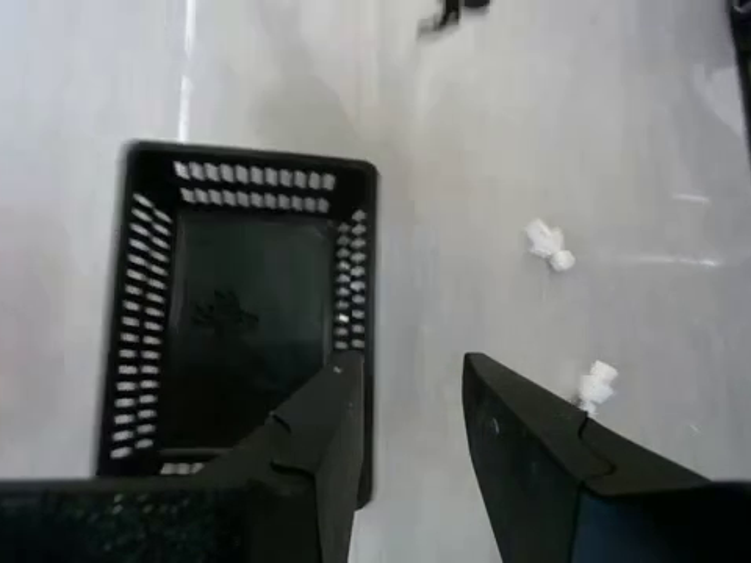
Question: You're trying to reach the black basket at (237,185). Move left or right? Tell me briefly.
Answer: Going by the photo, left.

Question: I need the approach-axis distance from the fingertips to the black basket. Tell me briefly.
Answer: 6.0 inches from the fingertips.

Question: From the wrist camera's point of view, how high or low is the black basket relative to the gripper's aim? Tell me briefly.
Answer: Jog 0.7 inches up.

